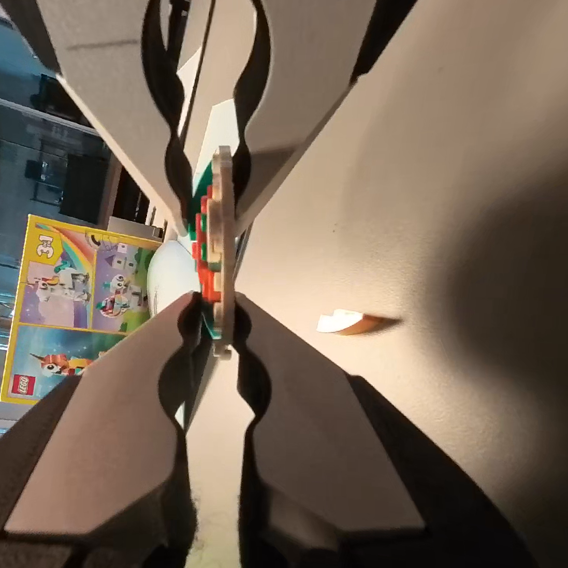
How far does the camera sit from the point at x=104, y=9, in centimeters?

8.1 centimeters

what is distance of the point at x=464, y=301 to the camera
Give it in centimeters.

12.1 centimeters

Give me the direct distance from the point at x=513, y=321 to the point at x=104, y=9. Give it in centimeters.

11.0 centimeters

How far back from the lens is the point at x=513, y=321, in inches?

4.3 inches

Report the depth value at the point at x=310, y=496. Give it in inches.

2.6 inches

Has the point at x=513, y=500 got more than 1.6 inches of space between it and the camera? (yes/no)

yes

